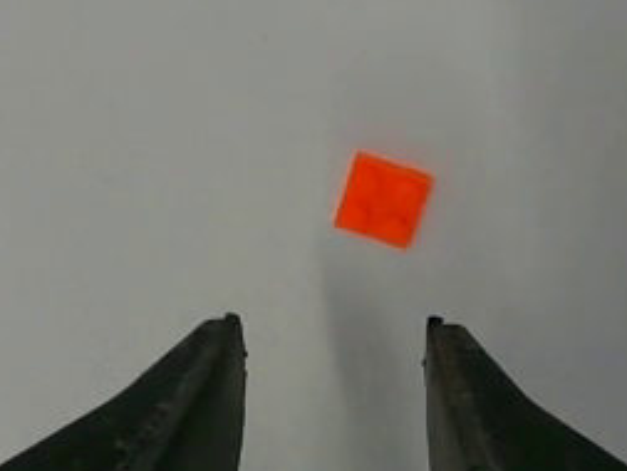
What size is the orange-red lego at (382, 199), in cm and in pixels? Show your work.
Real size ~ 1.6 cm
Endpoints: (344, 187), (422, 213)
Size in the image = sqrt((422 - 344)**2 + (213 - 187)**2) = 82 px
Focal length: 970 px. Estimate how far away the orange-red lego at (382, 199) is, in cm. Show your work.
Depth = focal length * real size / size in the image = 970 * 1.6 / 82 = 18.9 cm
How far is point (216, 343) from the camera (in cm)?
13.5
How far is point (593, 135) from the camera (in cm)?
18.4
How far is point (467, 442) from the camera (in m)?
0.097
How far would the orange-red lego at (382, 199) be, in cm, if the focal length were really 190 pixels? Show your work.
Depth = focal length * real size / size in the image = 190 * 1.6 / 82 = 3.7 cm
